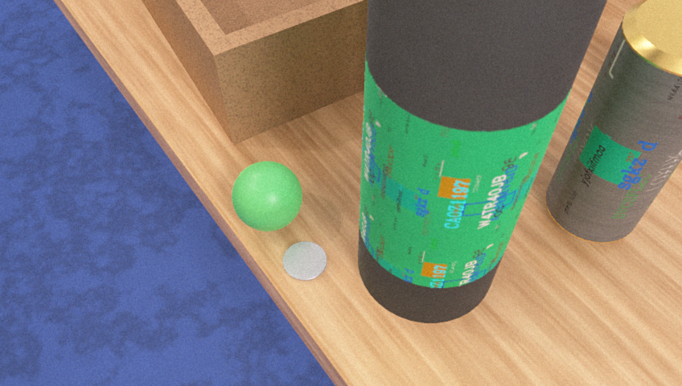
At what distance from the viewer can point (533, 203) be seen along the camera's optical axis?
1.219 feet

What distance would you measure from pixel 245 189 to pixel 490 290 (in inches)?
5.65

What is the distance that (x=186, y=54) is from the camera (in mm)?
413

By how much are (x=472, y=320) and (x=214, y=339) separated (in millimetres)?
930

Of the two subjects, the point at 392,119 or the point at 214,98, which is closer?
the point at 392,119

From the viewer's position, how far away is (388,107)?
21.8 centimetres

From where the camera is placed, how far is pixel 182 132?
40.6 centimetres

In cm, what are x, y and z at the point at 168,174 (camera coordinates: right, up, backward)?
(-39.4, 4.3, -141.5)

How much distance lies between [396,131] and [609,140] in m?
0.13

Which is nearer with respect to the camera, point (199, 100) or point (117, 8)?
point (199, 100)

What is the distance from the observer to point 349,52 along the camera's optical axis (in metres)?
0.39

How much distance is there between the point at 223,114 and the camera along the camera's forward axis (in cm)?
38.6

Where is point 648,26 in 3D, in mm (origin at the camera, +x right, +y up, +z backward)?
(130, 71, -262)

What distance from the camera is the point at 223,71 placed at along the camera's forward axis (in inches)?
13.83

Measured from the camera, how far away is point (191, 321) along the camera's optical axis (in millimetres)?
1200

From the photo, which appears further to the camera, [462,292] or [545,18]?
[462,292]

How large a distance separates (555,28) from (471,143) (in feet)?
0.16

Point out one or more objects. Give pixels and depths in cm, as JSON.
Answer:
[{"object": "coin", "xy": [305, 260], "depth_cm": 34.6}]
